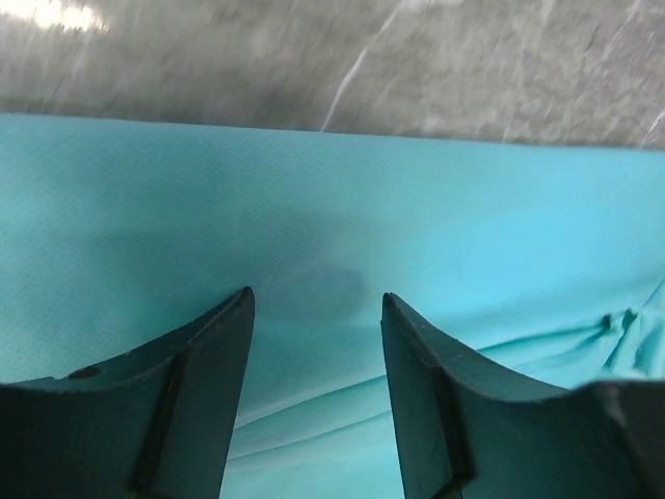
What's the remaining forward stroke to the teal cloth at [527, 250] in cm? Leave out the unit. 6.1
Which way is the teal cloth at [527, 250] from the fingertips, left or right, and how far in cm? Leave out the unit. Count left as positive. -11.2
